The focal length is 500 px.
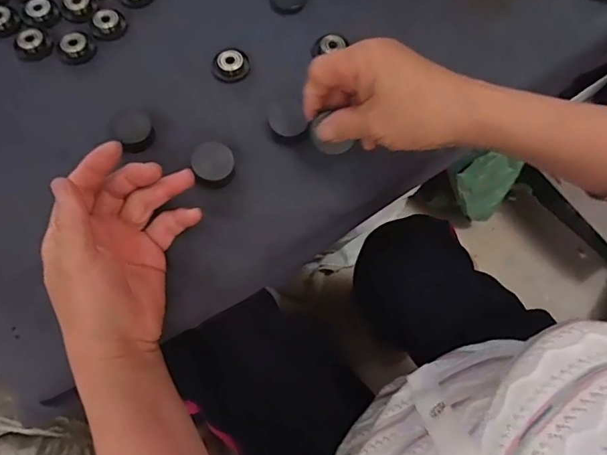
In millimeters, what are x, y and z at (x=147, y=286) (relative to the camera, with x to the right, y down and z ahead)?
(-105, 39, 333)

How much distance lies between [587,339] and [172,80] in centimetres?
37.1

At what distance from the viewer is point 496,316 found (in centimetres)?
50.7

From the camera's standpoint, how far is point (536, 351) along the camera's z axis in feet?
0.879

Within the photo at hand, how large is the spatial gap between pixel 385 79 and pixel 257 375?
319mm

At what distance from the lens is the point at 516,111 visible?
293mm

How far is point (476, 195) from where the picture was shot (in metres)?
0.809

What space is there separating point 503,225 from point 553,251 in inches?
4.07

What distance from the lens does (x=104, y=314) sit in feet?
0.970

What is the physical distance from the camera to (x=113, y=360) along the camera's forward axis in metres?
0.294

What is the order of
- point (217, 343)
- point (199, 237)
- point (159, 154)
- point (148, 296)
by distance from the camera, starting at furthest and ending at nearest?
point (217, 343), point (159, 154), point (199, 237), point (148, 296)

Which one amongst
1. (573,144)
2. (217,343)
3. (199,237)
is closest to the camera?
(573,144)

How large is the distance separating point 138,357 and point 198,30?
11.85 inches

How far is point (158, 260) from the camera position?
1.154 ft

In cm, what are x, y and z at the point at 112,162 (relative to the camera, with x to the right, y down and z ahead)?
(-13.0, -4.4, 33.5)

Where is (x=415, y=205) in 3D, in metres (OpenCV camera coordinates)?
(0.213, -0.043, 0.938)

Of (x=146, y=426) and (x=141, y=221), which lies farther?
(x=141, y=221)

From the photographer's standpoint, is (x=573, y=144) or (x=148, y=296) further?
(x=148, y=296)

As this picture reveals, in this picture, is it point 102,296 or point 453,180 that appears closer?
point 102,296

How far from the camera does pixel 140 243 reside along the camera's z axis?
346mm

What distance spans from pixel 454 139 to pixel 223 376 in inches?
12.39

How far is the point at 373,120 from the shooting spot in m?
0.311

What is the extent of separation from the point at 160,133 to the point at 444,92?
0.239m
